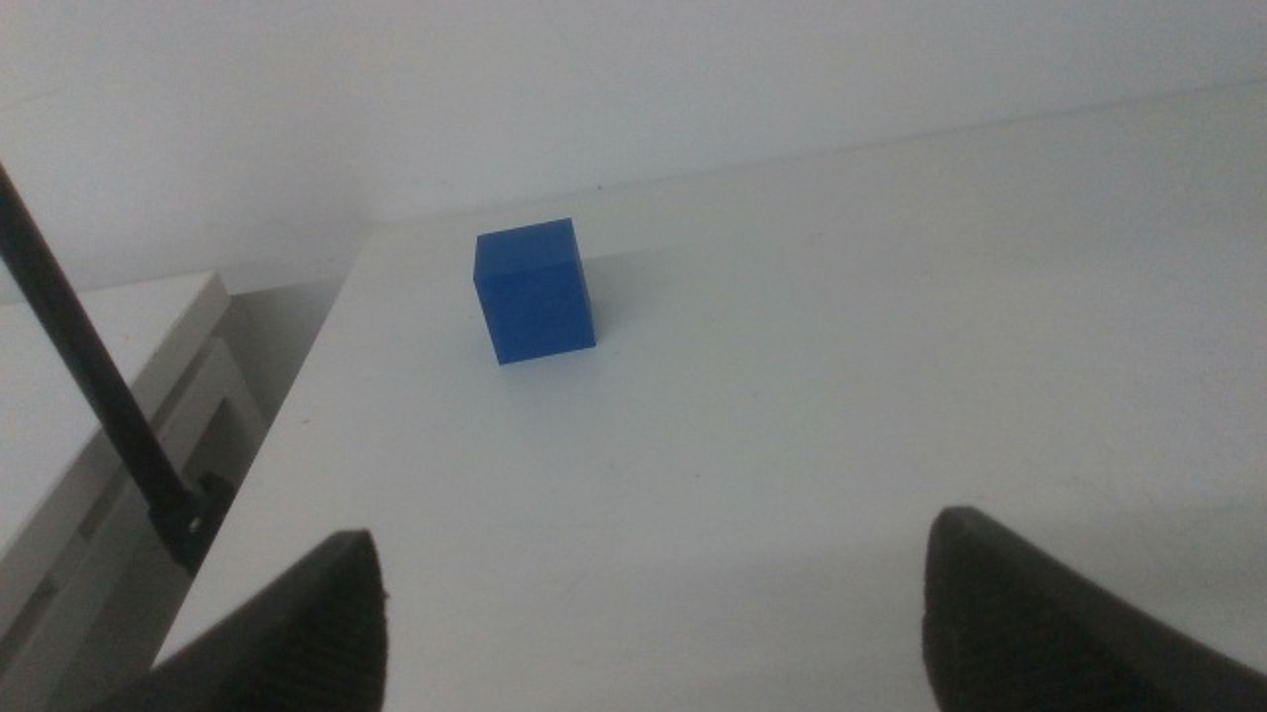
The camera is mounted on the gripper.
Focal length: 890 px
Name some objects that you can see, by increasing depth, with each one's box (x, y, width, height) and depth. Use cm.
blue cube: [473, 220, 123, 144], 42.1 cm
white drawer cabinet: [0, 273, 265, 437], 42.8 cm
black metal pole: [0, 164, 232, 408], 47.0 cm

